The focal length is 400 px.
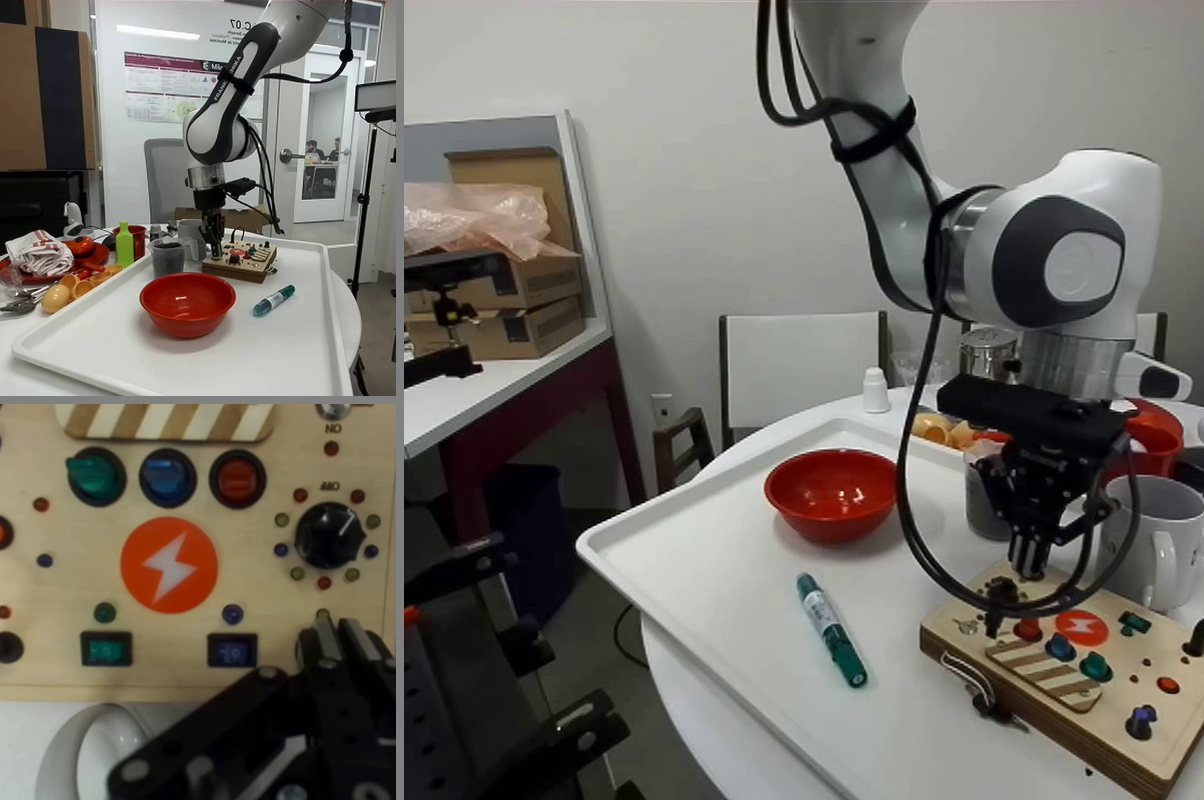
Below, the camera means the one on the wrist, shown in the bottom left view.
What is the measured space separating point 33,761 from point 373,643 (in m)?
0.185

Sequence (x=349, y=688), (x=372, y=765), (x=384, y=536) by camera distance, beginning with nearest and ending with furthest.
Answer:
(x=372, y=765) → (x=349, y=688) → (x=384, y=536)

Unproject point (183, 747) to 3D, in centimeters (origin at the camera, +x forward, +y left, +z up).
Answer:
(9.2, 0.3, -3.3)

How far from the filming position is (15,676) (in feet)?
0.616

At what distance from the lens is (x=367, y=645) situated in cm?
13.8

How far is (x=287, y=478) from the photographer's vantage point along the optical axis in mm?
156

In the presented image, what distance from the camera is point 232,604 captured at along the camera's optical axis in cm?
16.7

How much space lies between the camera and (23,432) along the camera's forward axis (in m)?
0.169

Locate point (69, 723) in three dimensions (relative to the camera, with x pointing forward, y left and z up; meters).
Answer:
(0.170, 0.050, -0.048)

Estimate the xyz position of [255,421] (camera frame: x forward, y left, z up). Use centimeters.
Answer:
(15.3, -2.2, 6.9)

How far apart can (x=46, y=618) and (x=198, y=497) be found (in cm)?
8.1

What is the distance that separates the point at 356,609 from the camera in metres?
0.160

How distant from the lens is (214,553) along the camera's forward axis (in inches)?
6.50

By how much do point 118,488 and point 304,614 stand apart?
0.090m

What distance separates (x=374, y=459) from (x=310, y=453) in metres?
0.025

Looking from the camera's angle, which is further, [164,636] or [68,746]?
[164,636]

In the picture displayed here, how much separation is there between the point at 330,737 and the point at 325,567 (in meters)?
0.083

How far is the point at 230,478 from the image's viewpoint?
158 mm

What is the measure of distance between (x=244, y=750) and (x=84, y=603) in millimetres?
100

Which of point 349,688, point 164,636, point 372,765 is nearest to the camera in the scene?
point 372,765

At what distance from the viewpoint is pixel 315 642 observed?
14.6 centimetres

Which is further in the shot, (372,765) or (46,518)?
(46,518)

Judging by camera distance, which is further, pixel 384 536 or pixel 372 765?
pixel 384 536
